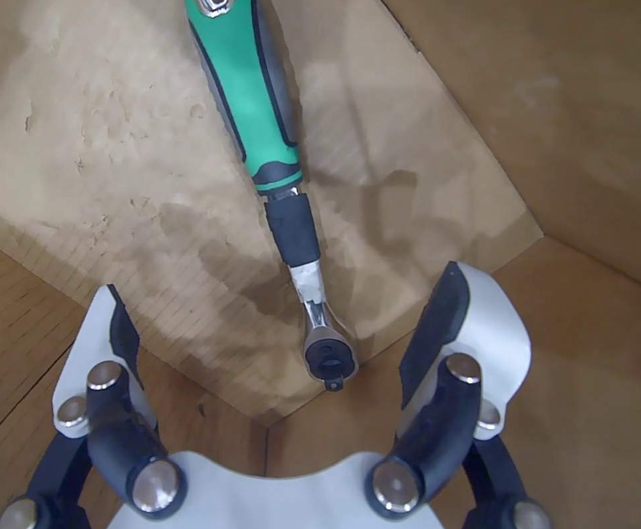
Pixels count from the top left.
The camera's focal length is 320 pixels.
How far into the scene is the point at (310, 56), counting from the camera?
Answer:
13.3 centimeters
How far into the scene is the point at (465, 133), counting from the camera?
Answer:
15.5 centimeters
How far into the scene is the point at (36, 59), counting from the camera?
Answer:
12.2 centimeters
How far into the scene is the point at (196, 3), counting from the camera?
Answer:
10.1 centimeters
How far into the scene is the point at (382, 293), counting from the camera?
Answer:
19.4 centimeters
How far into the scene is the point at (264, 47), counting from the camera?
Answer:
11.2 centimeters
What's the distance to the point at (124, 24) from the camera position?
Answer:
12.0 centimeters
